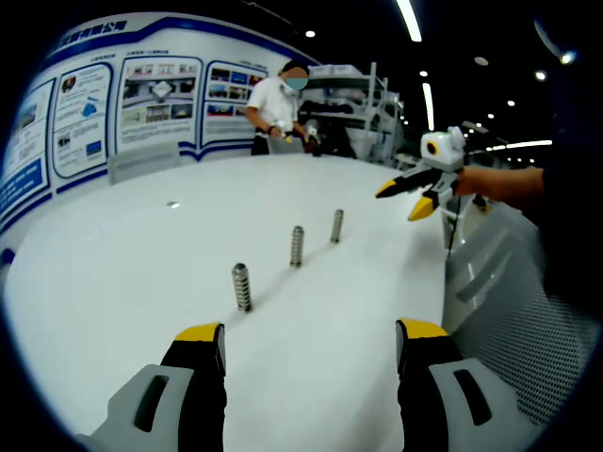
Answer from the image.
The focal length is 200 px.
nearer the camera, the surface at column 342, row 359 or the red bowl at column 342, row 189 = no red bowl in this image
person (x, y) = column 276, row 108
